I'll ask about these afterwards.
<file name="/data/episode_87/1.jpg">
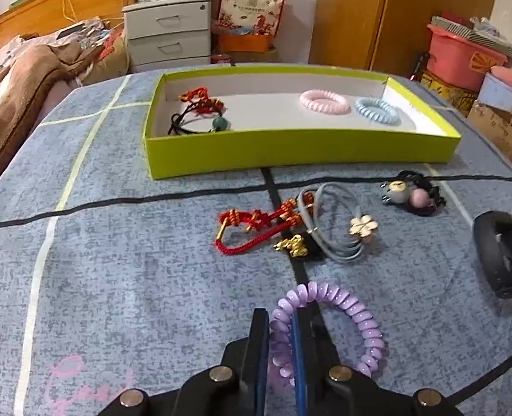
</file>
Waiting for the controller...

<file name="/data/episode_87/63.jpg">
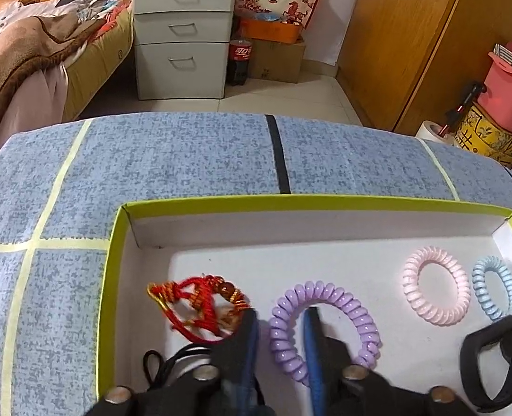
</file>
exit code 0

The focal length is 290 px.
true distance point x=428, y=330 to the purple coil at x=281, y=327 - 85 mm
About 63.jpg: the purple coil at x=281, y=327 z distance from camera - 121 mm
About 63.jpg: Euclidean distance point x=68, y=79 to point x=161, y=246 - 703 mm
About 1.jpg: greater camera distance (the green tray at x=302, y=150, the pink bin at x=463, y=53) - The pink bin
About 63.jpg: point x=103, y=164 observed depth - 182 mm
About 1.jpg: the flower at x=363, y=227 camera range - 157 mm
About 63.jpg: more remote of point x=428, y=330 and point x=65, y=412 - Point x=428, y=330
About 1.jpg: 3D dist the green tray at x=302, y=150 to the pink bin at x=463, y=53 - 1022 mm
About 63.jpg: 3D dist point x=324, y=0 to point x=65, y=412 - 1709 mm
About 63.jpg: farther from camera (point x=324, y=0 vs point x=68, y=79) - Point x=324, y=0
